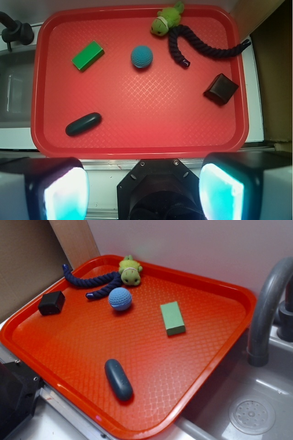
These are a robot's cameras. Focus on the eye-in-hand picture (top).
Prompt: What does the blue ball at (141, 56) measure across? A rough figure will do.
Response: 39mm

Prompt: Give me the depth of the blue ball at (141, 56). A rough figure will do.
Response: 265mm

